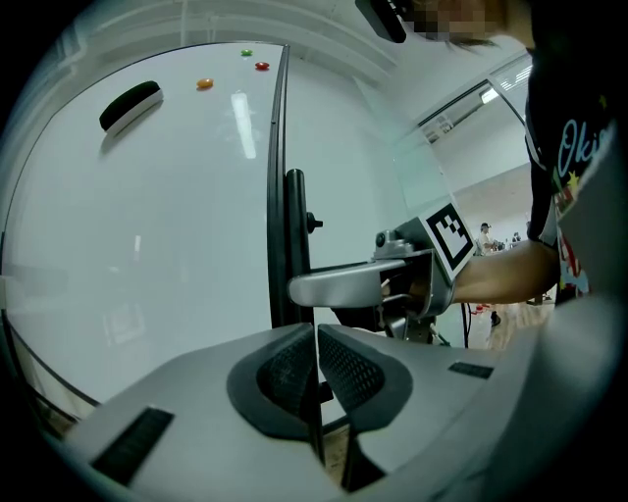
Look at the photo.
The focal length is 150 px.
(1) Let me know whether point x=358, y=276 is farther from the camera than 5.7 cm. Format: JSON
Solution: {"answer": true}
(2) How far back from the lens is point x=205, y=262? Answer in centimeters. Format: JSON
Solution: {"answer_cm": 45.4}
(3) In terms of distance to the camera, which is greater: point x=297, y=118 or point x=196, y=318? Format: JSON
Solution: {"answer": "point x=297, y=118"}
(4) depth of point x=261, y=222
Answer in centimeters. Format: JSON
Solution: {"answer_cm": 58.0}
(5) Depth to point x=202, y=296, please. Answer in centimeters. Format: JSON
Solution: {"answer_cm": 42.8}
